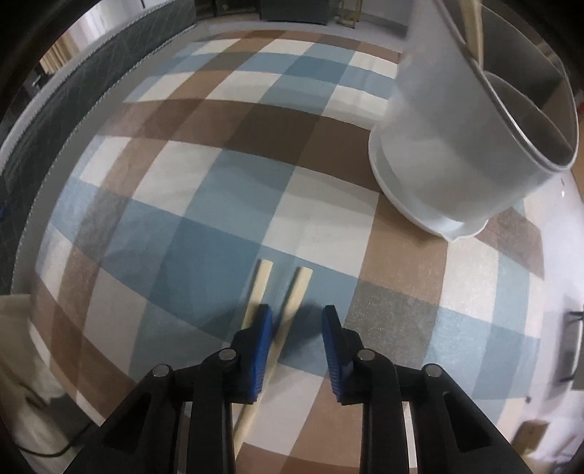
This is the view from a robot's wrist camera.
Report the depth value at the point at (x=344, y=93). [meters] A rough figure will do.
0.18
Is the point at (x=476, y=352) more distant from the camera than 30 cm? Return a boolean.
false
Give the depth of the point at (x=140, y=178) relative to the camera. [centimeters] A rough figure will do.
15
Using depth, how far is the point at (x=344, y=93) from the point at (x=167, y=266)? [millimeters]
216
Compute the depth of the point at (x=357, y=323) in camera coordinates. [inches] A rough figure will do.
5
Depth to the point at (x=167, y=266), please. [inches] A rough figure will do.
5
